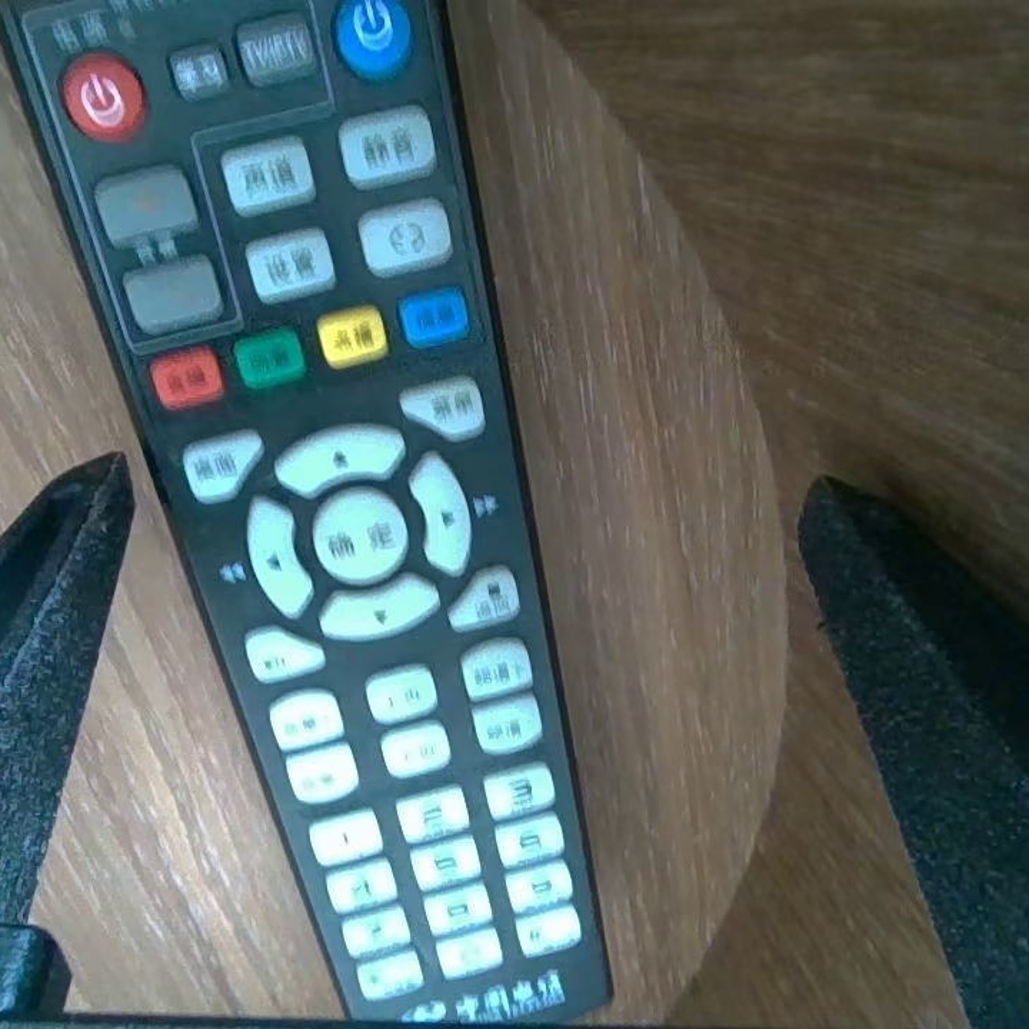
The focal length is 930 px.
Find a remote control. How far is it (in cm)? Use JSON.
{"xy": [246, 119], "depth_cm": 10.8}
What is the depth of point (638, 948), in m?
0.210
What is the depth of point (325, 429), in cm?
12.4
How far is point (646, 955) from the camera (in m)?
0.211
